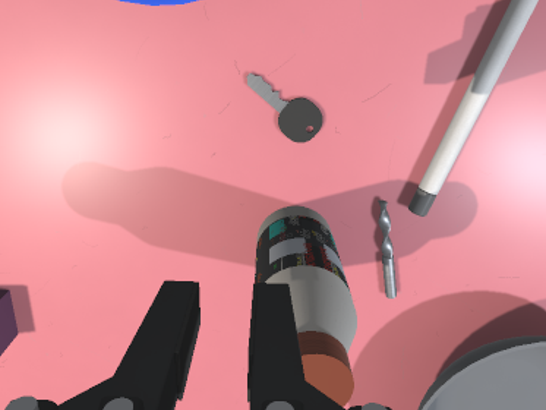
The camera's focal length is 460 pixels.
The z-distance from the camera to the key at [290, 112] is 25 centimeters.
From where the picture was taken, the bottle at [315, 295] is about 19 centimeters away.
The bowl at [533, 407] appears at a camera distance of 33 centimeters.
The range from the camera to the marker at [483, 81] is 24 centimeters.
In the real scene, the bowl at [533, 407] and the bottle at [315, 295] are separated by 24 centimeters, point to point.
